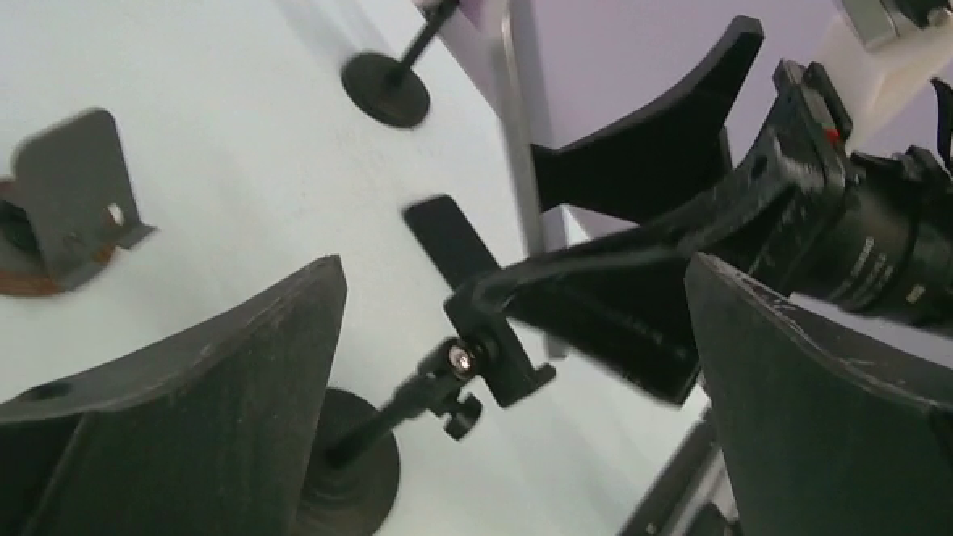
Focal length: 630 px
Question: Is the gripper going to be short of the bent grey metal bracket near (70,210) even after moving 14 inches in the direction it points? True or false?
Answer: false

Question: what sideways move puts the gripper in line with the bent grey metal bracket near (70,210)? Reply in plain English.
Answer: The arm's lateral step to align the jaws with the bent grey metal bracket near (70,210) is 10.7 inches to the left.

